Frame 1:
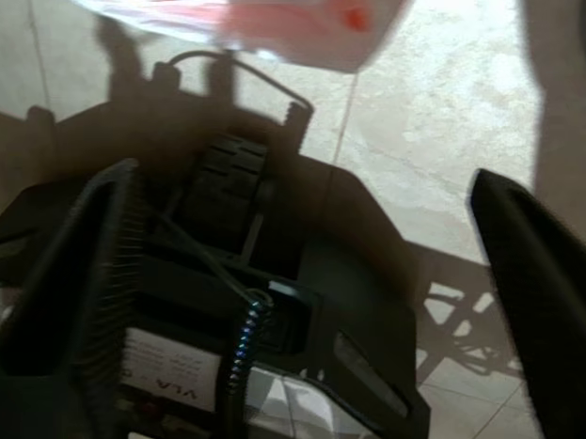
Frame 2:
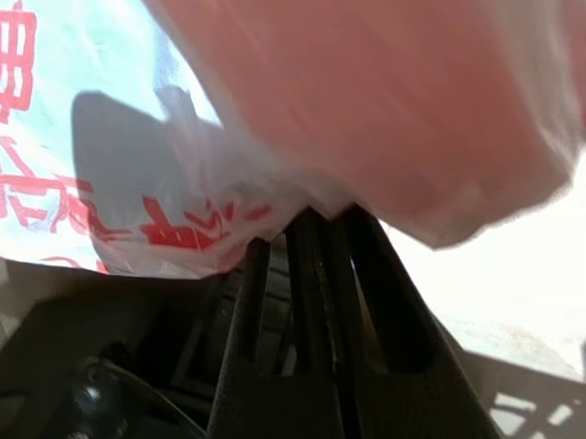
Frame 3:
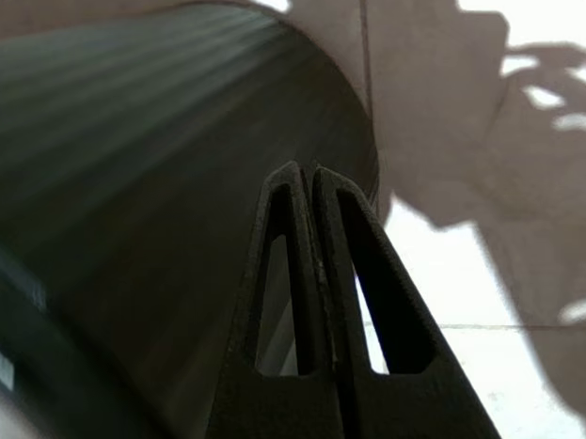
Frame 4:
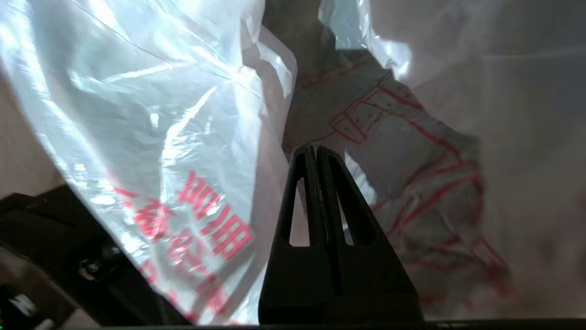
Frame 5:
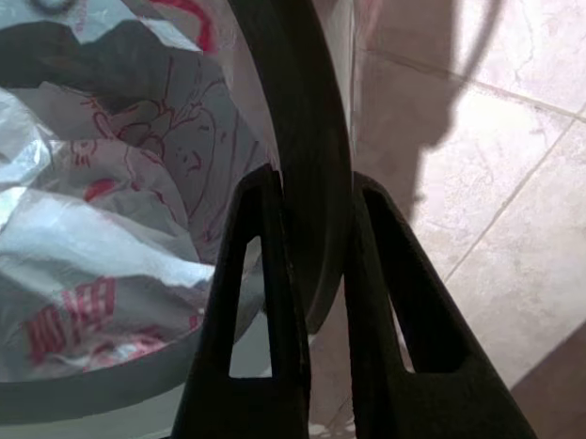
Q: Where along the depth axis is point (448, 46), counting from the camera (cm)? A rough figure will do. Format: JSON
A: {"result_cm": 44}
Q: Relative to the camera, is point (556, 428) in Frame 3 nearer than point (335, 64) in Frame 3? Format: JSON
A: {"result": false}
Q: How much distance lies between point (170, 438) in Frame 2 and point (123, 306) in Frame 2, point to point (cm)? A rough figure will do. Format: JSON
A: {"result_cm": 17}
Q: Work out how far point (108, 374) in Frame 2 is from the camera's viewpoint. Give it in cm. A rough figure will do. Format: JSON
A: {"result_cm": 38}
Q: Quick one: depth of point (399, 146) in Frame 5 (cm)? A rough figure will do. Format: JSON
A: {"result_cm": 49}
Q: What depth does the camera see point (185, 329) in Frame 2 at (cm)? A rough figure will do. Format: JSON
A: {"result_cm": 47}
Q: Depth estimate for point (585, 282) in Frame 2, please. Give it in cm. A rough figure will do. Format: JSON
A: {"result_cm": 49}
